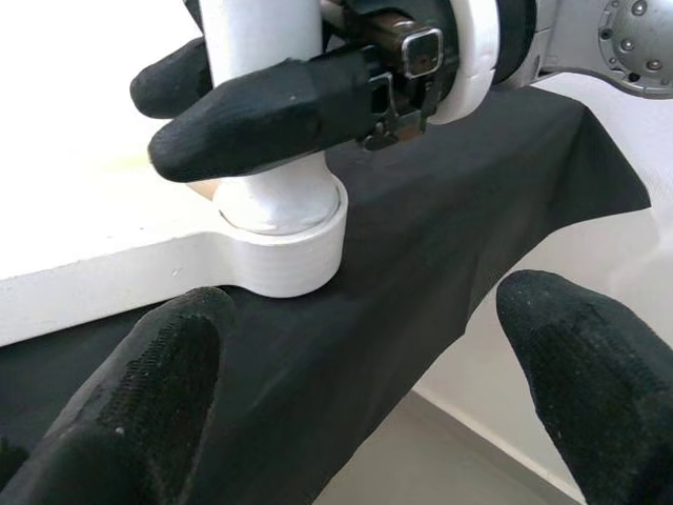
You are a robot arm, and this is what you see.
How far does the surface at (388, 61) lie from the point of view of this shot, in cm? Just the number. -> 11.8
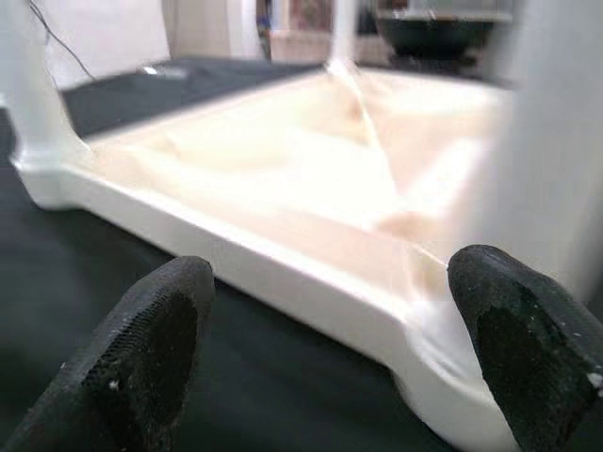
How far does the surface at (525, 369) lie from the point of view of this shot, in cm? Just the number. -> 6.9
